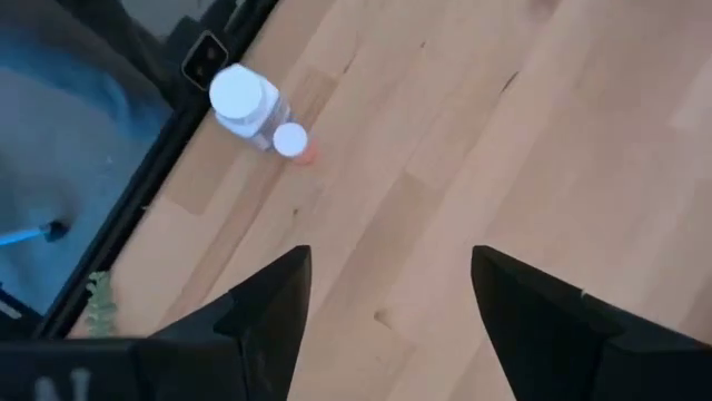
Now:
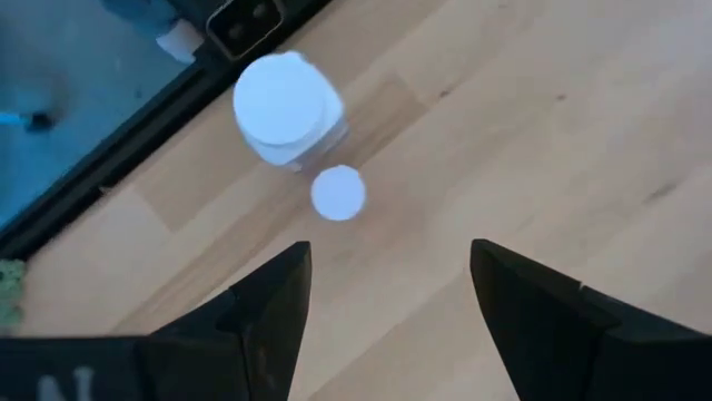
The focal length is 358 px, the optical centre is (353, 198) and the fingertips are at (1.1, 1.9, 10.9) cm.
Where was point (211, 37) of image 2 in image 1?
[188, 78]
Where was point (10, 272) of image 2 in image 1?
[100, 279]
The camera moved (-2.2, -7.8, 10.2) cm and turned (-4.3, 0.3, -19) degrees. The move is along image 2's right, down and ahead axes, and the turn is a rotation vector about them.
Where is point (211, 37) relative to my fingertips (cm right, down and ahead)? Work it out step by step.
Match in image 1: (188, 78)
Lens distortion: small
Without the rotation = (188, 78) rotated by (4.3, -0.3, 19) degrees = (234, -2)
Shift in y = -2 - 37 = -39 px
Pixels from centre = -2 - 198 = -200 px
Depth = (focal length * move down - pixels from centre * move ahead) / shift = (358 * (-7.8) - (-200) * 10.2) / (-39) = (-2792.4 - (-2040)) / (-39) = -752.4 / (-39) = 19.3 cm
Right of the camera = (x - centre x) * depth / focal length = (211 - 353) * 19.3 / 358 = -7.7 cm
Down from the camera = (y - centre y) * depth / focal length = (37 - 198) * 19.3 / 358 = -8.7 cm
Offset = (right, down, depth) - fingertips = (-7.7, -8.7, 19.3) - (1.1, 1.9, 10.9) = (-8.8, -10.6, 8.4) cm
Between the fingers? no
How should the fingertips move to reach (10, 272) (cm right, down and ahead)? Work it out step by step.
Match in image 1: (100, 279)
Lens distortion: small
Without the rotation = (100, 279) rotated by (4.3, -0.3, 19) degrees = (90, 166)
Shift in y = 166 - 272 = -106 px
Pixels from centre = 166 - 198 = -32 px
Depth = (focal length * move down - pixels from centre * move ahead) / shift = (358 * (-7.8) - (-32) * 10.2) / (-106) = (-2792.4 - (-326.4)) / (-106) = -2466 / (-106) = 23.3 cm
Right of the camera ~ -22.6 cm
Down from the camera ~ 4.8 cm
Offset = (right, down, depth) - fingertips = (-22.6, 4.8, 23.3) - (1.1, 1.9, 10.9) = (-23.7, 2.9, 12.4) cm
Between the fingers? no
